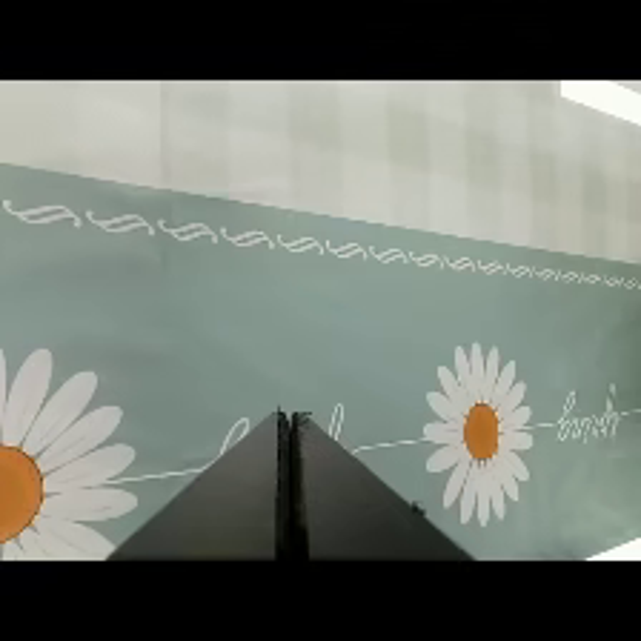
Out of point (605, 462) and point (230, 353), the one further from the camera is point (605, 462).
Seen from the camera, of point (530, 241) and point (178, 370) the further one is point (530, 241).
Point (78, 530) has a depth from the camera of 28.9 cm.
Between point (450, 485) and point (178, 370), the distance is 21.0 cm.
From the viewpoint of this photo, point (450, 485) is 44.2 cm away.
Point (507, 427) sits 48.5 cm from the camera.
